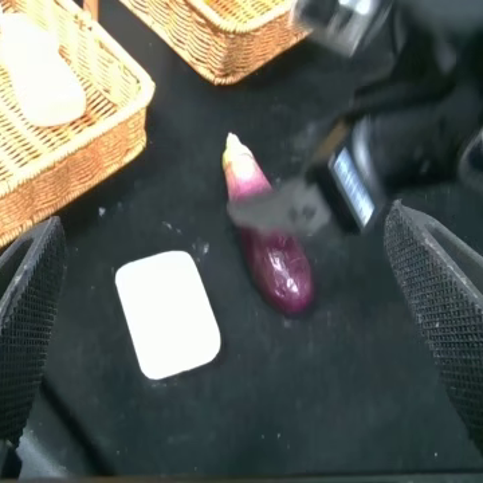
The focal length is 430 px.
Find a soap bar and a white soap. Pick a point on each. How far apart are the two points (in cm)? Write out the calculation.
Soap bar: pixel (47, 87), depth ≈ 35.7 cm
White soap: pixel (158, 282), depth ≈ 31.7 cm
Difference in the image plane ≈ 18.3 cm
Depth difference = 35.7 − 31.7 = 4.0 cm
Total distance = √(difference in the image plane² + depth difference²) = √(18.3² + 4.0²) = 18.7 cm
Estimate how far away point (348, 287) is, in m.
0.362
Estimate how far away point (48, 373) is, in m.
0.298
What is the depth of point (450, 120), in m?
0.206
